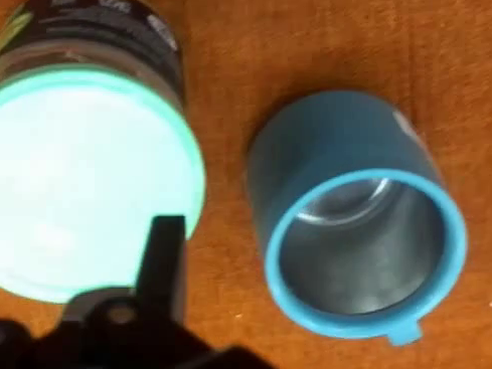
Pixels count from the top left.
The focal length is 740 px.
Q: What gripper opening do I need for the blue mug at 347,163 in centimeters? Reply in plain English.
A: About 7.9 centimeters, judging by the image.
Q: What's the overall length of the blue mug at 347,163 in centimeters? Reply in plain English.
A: close to 11.2 centimeters
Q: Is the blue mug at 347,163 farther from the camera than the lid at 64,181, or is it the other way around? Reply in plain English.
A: That's the blue mug.
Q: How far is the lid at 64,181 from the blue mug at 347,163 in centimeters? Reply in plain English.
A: I'd say 10.9 centimeters.
